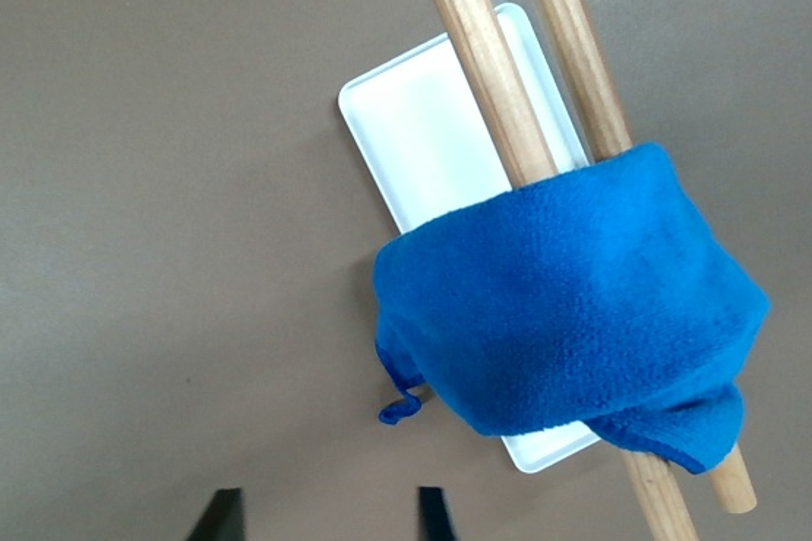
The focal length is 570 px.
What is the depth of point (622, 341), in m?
0.170
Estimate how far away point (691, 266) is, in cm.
18.9
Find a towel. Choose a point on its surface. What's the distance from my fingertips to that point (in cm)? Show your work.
Where the fingertips would meet: pixel (330, 517), depth ≈ 16.4 cm
Towel: pixel (581, 296), depth ≈ 16.9 cm
Ahead = object depth − fingertip depth = 16.9 − 16.4 = 0.5 cm
Right of the fingertips ≈ 7.5 cm
Down from the fingertips ≈ -6.4 cm
Straight-line distance = √(ahead² + right² + down²) = √(0.5² + 7.5² + (-6.4)²) = 9.9 cm
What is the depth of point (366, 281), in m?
0.310
